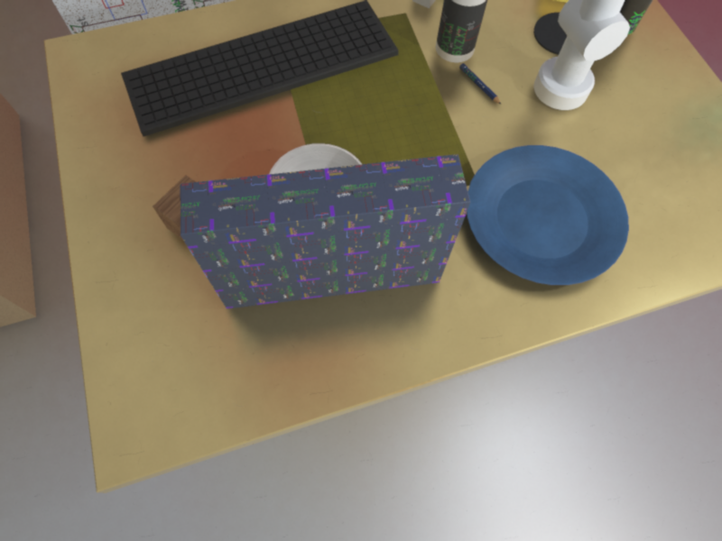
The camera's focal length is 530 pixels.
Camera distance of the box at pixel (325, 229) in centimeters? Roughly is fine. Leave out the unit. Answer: 54
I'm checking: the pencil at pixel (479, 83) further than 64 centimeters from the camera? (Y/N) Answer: Y
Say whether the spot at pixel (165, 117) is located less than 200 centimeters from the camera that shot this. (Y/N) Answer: Y
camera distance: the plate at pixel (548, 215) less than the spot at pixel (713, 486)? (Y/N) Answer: Y
